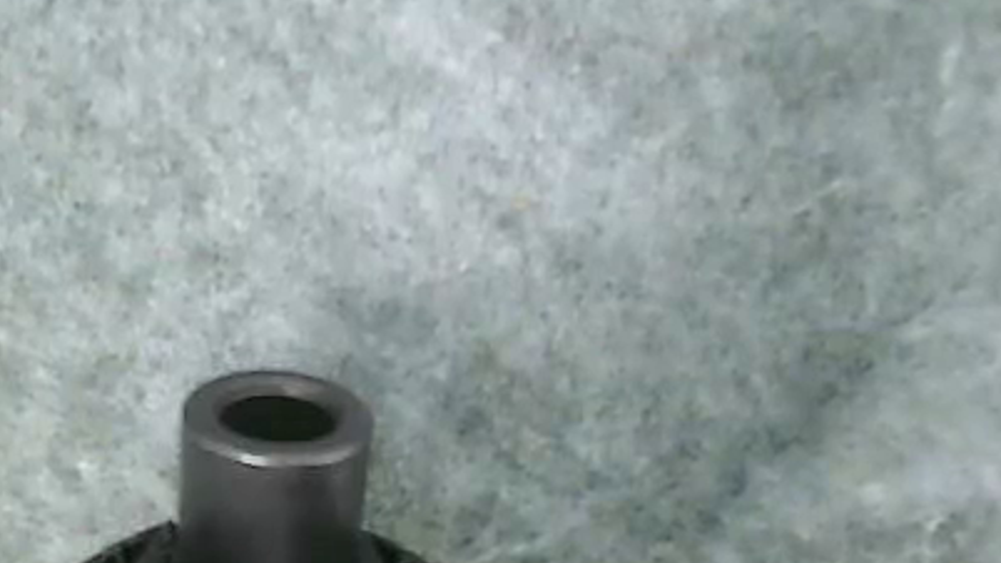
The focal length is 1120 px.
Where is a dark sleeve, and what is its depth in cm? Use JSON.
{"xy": [275, 544], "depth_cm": 11.1}
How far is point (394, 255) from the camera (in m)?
0.141
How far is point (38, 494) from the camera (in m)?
0.138
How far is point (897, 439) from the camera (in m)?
0.148
